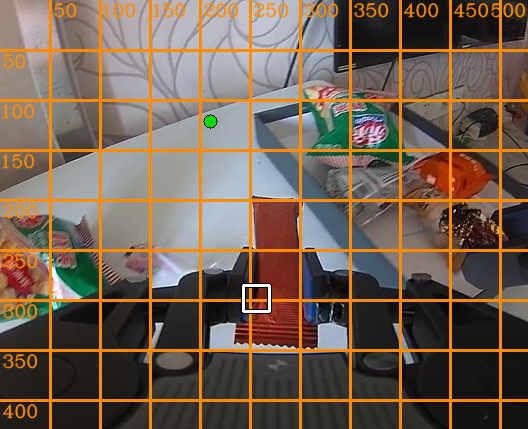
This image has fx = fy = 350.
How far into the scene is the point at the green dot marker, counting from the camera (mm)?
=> 471 mm
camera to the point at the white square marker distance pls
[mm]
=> 134 mm
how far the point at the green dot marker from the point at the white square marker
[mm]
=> 381 mm
